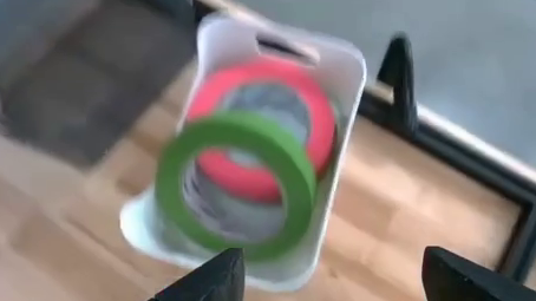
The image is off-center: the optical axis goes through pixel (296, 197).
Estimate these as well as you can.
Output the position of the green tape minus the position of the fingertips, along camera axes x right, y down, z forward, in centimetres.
(-5.3, -6.3, 14.8)
